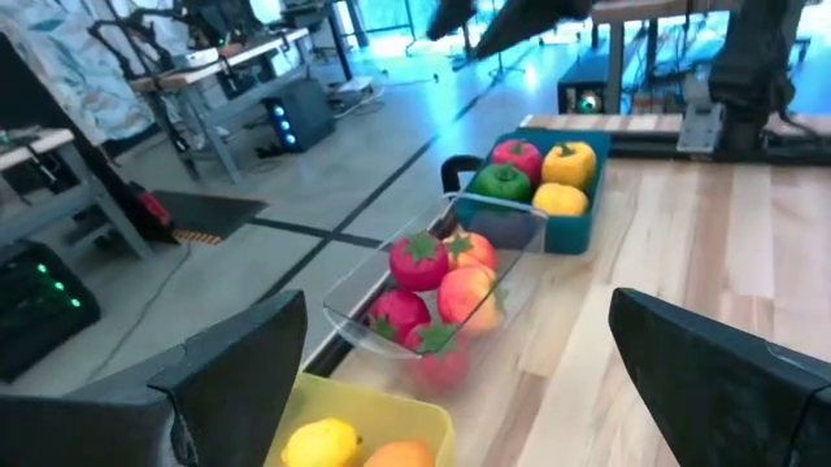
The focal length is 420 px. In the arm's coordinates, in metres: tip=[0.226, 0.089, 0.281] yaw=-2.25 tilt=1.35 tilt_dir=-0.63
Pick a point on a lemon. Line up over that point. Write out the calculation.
Lemon: at (325, 443)
Where the gripper would land: below the picture
Offset right in the picture ≈ -0.148 m
Offset up in the picture ≈ 0.130 m
Picture right, in the arm's axes = (cos(yaw), sin(yaw)) = (cos(-2.25), sin(-2.25)) = (-0.628, -0.778)
Picture up, in the arm's axes = (-sin(yaw), cos(yaw)) = (0.778, -0.628)
Move = offset right × picture right + offset up × picture up = -0.148 × (-0.628, -0.778) + 0.130 × (0.778, -0.628) = (0.194, 0.034) m
New position = tip + move = (0.226, 0.089) + (0.194, 0.034) = (0.420, 0.123) m
Length of the move = √(0.194² + 0.034²) = 0.197 m
Lined up to begin with (within 0.02 m)? 0.197 ≥ 0.02, so no
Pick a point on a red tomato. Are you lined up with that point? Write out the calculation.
Red tomato: at (420, 263)
Where the gripper would land: below the picture
Offset right in the picture ≈ -0.051 m
Offset up in the picture ≈ 0.292 m
Picture right, in the arm's axes = (cos(yaw), sin(yaw)) = (cos(-2.25), sin(-2.25)) = (-0.628, -0.778)
Picture up, in the arm's axes = (-sin(yaw), cos(yaw)) = (0.778, -0.628)
Move = offset right × picture right + offset up × picture up = -0.051 × (-0.628, -0.778) + 0.292 × (0.778, -0.628) = (0.259, -0.144) m
New position = tip + move = (0.226, 0.089) + (0.259, -0.144) = (0.485, -0.055) m
Length of the move = √(0.259² + (-0.144)²) = 0.296 m
Lined up (within 0.02 m)? 0.296 ≥ 0.02, so no
